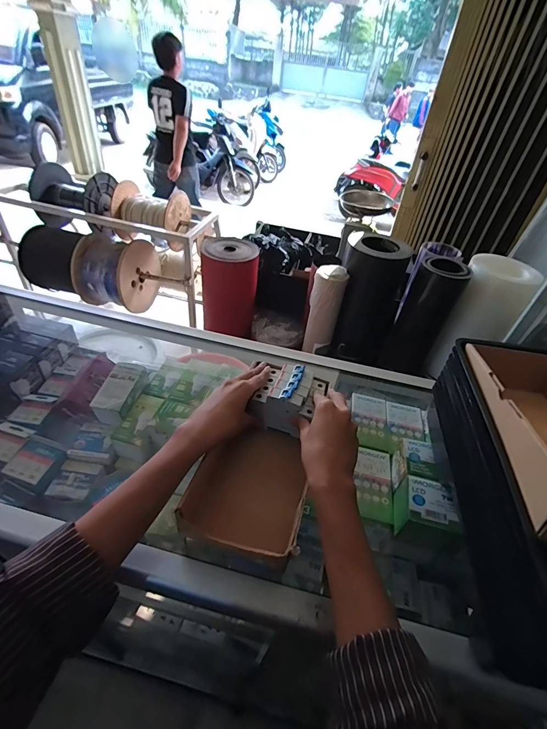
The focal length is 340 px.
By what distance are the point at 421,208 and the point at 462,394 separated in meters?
2.137

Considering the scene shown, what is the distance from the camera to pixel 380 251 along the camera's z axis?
1.259 meters

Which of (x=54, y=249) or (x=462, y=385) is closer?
(x=462, y=385)

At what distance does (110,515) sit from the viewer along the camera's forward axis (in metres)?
0.301

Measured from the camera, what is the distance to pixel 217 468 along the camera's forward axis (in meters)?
0.413

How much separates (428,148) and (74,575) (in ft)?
7.806

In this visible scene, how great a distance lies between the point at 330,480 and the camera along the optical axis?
1.053 feet

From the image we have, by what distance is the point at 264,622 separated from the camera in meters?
0.320

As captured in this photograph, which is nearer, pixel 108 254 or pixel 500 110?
pixel 108 254

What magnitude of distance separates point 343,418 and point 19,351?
0.607m

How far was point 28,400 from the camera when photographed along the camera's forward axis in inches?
24.53

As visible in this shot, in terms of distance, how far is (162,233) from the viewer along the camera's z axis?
1568mm

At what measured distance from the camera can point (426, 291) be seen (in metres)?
1.230

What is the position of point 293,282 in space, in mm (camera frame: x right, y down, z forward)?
(107, -437, 1797)

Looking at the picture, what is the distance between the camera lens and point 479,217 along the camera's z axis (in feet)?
6.915

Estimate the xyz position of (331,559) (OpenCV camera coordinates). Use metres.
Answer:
(0.050, 0.167, 0.290)

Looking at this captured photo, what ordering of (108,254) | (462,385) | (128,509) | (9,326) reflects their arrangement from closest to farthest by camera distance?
1. (128,509)
2. (462,385)
3. (9,326)
4. (108,254)

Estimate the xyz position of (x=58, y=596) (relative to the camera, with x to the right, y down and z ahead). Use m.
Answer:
(-0.164, 0.177, 0.257)

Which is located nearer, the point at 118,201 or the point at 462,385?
the point at 462,385

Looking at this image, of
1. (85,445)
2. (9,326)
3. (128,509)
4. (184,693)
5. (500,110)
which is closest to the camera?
(128,509)

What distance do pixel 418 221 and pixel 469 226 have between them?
0.321 m

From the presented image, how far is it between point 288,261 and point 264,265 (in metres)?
0.140

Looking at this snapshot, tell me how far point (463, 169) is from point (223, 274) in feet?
5.272
